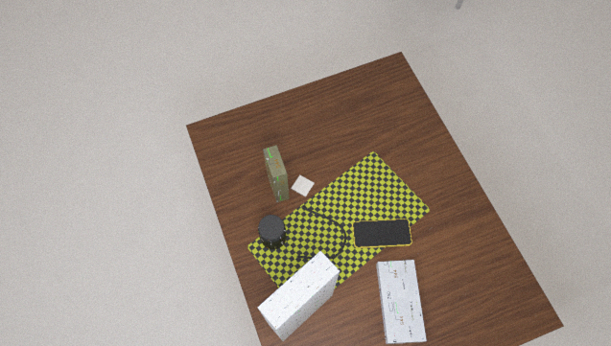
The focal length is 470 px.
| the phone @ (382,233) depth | 133 cm |
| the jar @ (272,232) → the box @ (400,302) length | 38 cm |
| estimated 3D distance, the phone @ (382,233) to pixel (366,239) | 5 cm |
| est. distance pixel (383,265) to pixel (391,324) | 15 cm |
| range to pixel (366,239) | 132 cm |
